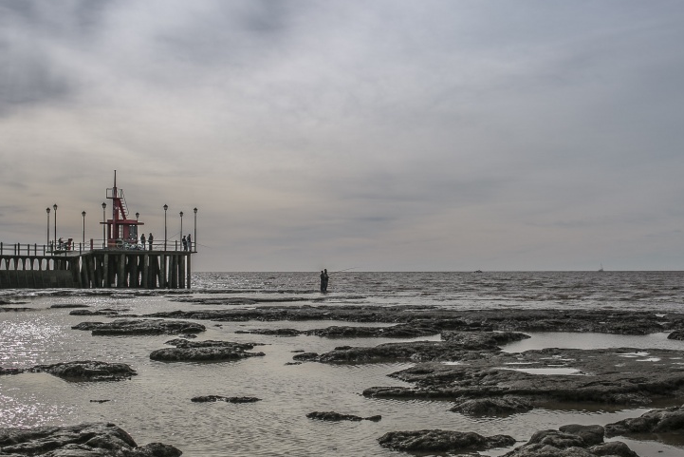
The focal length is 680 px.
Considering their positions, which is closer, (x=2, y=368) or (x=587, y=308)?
(x=2, y=368)

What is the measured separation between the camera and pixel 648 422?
1021 cm

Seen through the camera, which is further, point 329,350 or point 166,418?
point 329,350

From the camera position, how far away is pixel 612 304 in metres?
46.1

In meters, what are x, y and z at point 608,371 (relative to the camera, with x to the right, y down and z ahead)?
(6.21, 3.32, 15.57)

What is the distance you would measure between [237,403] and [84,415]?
2596 millimetres

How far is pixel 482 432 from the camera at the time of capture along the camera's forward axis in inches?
402

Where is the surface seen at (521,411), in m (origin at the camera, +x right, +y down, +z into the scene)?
(3.12, 3.19, 11.69)

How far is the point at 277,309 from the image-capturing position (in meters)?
39.1

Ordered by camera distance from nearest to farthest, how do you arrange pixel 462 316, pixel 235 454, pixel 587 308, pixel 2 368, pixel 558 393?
pixel 235 454 → pixel 558 393 → pixel 2 368 → pixel 462 316 → pixel 587 308

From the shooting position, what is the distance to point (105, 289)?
72.1m

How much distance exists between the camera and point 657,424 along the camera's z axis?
10.1 m

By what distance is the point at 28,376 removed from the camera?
15.8 metres

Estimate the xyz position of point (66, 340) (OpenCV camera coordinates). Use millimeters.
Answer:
(-9428, 3862, 23836)

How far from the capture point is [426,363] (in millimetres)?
17559

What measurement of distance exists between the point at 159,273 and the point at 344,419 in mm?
71180

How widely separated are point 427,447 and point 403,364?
8.97 m

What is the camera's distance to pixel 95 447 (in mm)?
8736

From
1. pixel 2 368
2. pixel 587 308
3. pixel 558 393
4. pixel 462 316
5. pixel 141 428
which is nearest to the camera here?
pixel 141 428

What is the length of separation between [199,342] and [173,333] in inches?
194

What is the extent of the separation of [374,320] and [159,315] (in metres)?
11.2

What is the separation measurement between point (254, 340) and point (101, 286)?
56278 millimetres

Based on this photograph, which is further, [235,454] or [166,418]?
[166,418]
